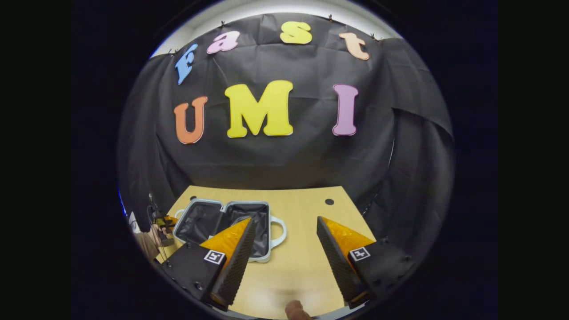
the point at (294, 246) depth value:
0.471 meters
the light wooden table at (306, 266) depth value:
0.373 meters
the point at (177, 125) depth value:
0.703 meters
the point at (303, 128) depth value:
0.690 meters
the point at (373, 78) depth value:
0.561 meters
